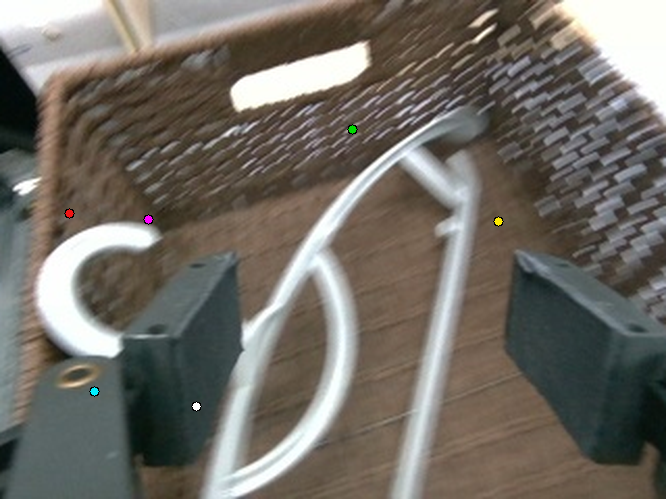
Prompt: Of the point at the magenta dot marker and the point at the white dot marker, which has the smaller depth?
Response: the point at the white dot marker

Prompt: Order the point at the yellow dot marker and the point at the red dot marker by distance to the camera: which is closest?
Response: the point at the red dot marker

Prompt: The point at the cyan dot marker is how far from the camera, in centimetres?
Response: 6.2 cm

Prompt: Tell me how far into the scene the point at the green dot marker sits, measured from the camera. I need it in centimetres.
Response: 31.1 cm

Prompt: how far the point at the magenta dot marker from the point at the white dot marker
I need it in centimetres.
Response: 25.5 cm

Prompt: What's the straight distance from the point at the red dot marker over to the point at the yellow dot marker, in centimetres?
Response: 24.9 cm

